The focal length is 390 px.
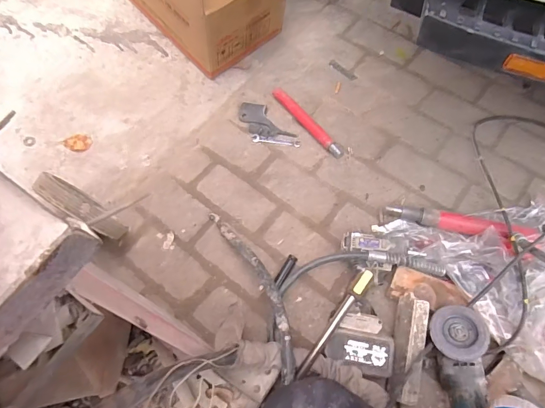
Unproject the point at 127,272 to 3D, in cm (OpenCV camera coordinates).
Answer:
(-29.4, 14.0, 82.4)

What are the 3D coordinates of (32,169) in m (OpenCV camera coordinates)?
(-0.527, -0.078, 0.897)

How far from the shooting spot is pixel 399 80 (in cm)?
97.7

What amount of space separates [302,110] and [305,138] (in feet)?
0.23

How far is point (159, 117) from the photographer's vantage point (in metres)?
0.96

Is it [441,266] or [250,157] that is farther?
[250,157]

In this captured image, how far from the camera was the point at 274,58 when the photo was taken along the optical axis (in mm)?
1033

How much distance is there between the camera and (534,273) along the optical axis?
67.4cm

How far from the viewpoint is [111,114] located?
952mm

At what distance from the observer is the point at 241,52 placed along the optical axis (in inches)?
40.63

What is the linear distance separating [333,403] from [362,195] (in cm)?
50.3

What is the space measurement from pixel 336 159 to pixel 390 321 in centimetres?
37.4

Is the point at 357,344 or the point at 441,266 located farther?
the point at 441,266

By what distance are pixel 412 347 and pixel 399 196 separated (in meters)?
0.33

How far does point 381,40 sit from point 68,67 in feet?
2.69

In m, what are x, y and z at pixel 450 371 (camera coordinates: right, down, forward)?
(0.292, 0.274, 0.621)

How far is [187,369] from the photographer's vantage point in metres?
0.49

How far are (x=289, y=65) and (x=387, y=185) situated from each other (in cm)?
42.7

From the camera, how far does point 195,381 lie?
608 millimetres

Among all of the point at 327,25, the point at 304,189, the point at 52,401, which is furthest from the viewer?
the point at 327,25

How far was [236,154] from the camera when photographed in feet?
3.02

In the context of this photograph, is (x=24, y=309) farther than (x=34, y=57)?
No

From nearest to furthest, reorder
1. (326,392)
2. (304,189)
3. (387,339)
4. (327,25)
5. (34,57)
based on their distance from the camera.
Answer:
(326,392), (387,339), (304,189), (34,57), (327,25)
